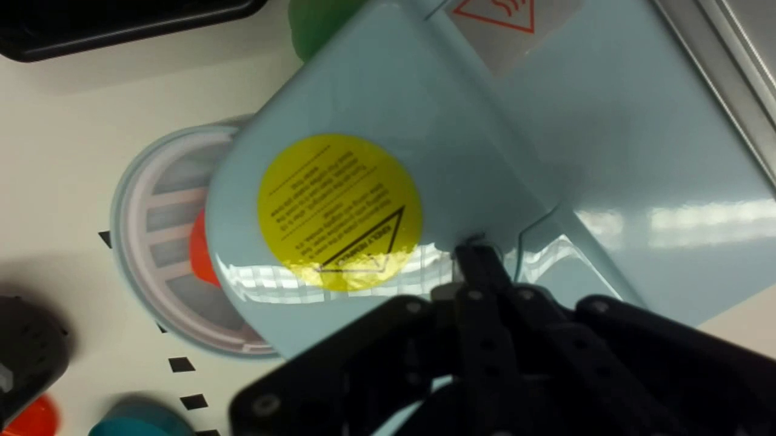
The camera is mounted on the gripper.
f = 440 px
1. Measured from the camera, what are the coordinates of the lid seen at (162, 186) along x right, y down, z forward? Please use cm.
(-10.3, -1.5, 20.3)
2. Measured from the camera, what are the coordinates of the round yellow label along x right, y down, z forward? Please use cm.
(-1.9, -0.1, 17.1)
